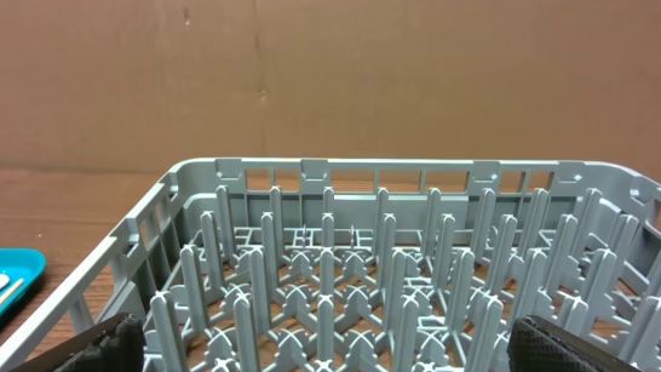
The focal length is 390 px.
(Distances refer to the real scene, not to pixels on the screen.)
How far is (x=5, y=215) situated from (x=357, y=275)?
0.487 m

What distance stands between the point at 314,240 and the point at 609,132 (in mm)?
476

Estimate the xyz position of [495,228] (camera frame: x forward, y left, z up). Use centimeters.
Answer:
(44.1, -18.5, -4.8)

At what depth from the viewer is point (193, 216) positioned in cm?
41.2

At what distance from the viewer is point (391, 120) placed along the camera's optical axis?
59.2 centimetres

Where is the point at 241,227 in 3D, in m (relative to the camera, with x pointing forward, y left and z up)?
(0.446, 0.101, -0.047)

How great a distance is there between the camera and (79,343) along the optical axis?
0.073m

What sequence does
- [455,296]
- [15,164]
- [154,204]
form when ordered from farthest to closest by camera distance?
1. [15,164]
2. [154,204]
3. [455,296]

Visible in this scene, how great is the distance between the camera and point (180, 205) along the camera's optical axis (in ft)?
1.278

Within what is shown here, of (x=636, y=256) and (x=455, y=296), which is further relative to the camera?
(x=636, y=256)

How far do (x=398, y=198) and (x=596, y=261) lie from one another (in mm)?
190

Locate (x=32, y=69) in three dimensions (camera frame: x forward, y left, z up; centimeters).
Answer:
(58.9, 45.5, 17.7)

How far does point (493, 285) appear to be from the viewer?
371 mm

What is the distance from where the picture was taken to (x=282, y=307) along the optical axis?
13.61 inches

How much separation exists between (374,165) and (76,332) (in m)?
0.295

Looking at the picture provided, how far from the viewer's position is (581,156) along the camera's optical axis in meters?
0.603

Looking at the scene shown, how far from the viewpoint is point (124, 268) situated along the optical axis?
0.914ft

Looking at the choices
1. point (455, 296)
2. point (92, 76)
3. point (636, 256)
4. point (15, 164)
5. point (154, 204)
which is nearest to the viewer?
point (455, 296)

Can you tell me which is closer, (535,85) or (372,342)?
(372,342)

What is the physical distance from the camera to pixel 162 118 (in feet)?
2.002

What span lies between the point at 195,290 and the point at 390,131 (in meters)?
0.386

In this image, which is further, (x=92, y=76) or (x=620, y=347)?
(x=92, y=76)

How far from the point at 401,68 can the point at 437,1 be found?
0.312 ft
